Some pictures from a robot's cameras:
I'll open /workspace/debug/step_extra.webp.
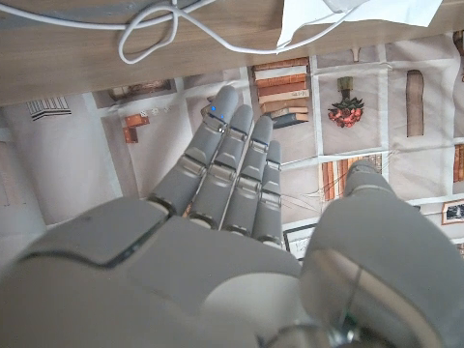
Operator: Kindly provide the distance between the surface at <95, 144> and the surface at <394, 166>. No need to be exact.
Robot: 76 cm.
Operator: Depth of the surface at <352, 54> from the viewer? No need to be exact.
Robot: 50 cm.
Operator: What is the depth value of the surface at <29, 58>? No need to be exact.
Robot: 31 cm.
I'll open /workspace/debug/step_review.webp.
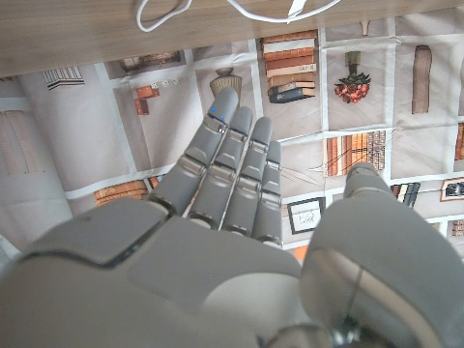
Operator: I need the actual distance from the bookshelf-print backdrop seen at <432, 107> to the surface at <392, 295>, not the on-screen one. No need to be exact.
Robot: 75 cm.
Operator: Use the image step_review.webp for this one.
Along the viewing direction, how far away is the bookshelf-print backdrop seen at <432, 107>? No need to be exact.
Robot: 54 cm.
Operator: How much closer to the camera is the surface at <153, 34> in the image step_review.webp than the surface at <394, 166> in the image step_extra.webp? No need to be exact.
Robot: 15 cm.
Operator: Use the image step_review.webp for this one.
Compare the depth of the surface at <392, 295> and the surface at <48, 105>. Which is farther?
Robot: The surface at <48, 105>.
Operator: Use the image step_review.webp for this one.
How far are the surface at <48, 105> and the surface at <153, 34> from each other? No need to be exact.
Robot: 29 cm.
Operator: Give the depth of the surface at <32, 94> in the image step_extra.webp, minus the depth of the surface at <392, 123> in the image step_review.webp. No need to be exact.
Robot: -10 cm.
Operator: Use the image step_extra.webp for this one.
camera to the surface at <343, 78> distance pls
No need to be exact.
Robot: 51 cm.
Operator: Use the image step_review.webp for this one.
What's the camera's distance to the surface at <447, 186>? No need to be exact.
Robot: 58 cm.
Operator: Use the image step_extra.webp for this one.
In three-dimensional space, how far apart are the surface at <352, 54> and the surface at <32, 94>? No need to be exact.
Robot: 66 cm.
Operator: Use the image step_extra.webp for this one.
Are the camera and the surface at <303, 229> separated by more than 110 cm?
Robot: No.
